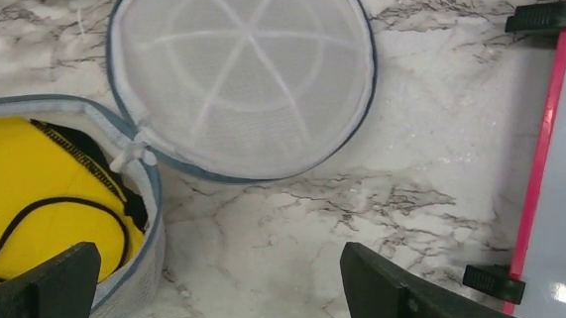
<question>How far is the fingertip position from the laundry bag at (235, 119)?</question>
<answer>About 117 mm</answer>
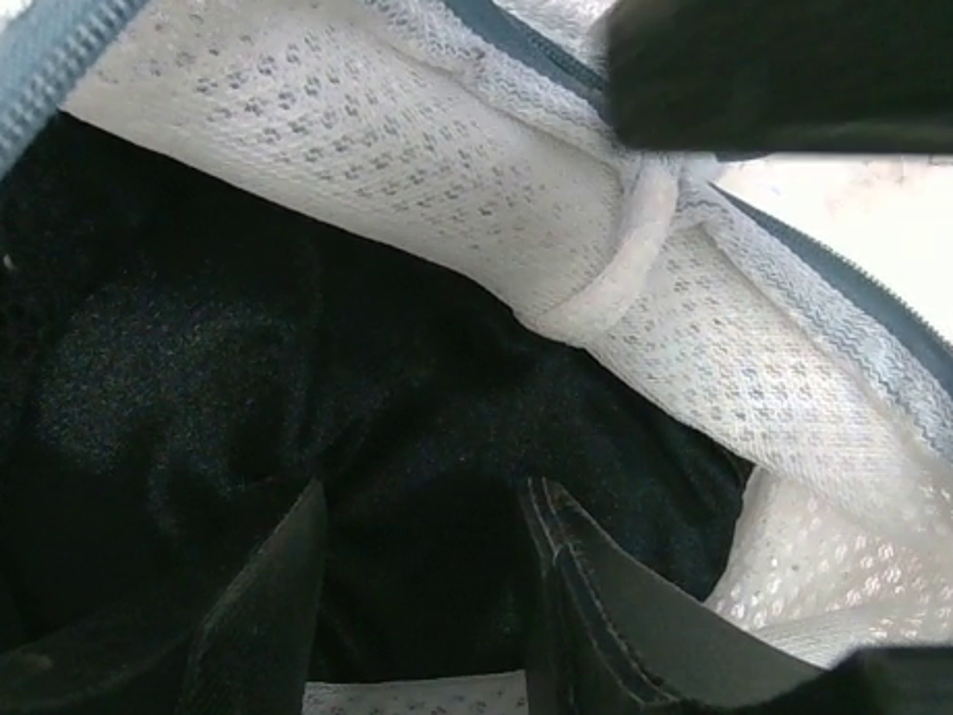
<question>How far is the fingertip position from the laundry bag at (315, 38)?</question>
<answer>About 73 mm</answer>
